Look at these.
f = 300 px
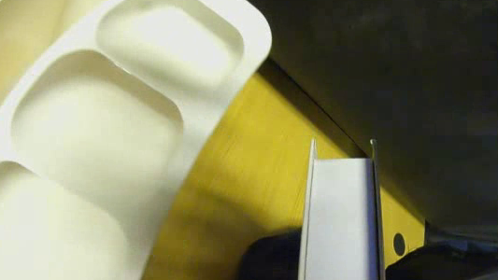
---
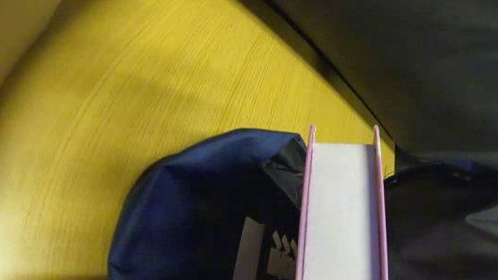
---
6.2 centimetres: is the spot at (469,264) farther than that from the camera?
yes
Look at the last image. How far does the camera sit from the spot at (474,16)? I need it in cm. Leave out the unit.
22.3
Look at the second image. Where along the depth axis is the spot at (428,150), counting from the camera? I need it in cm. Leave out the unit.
56.5
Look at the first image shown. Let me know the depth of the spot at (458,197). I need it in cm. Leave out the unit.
46.8
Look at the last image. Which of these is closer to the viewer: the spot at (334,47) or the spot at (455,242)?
spot at (455,242)
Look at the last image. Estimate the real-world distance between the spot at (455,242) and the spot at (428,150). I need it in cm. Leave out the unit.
46.5
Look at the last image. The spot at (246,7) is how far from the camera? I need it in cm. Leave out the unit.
37.8
